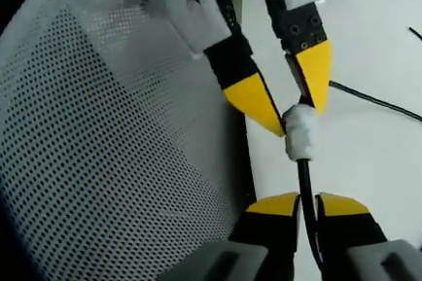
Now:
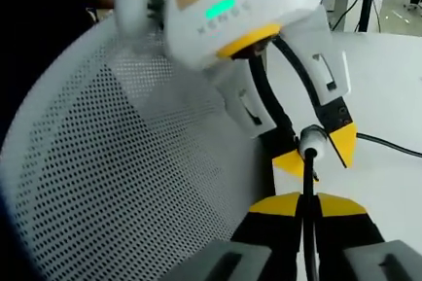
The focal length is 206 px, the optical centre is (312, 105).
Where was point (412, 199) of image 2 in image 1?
[392, 155]
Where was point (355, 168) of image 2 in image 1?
[327, 116]
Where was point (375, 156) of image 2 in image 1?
[353, 103]
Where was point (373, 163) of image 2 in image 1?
[351, 111]
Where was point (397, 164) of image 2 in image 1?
[376, 114]
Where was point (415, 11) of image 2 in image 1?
out of view
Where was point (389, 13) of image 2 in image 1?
out of view
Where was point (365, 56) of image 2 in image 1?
out of view
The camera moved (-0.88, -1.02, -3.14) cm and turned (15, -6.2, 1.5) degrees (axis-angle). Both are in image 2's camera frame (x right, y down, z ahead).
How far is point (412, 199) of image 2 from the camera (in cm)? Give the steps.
Same point in image 1: (392, 155)
Lens distortion: too large to triangulate
Depth ≈ 23.5 cm
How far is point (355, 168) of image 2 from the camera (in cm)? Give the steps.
Same point in image 1: (327, 116)
Lens distortion: small
With the camera's turn undone = (327, 116) rotated by (-15, 6.2, -1.5) degrees = (352, 172)
Parallax in y = 172 - 168 = 4 px, too small to triangulate
Depth ≈ 27.1 cm
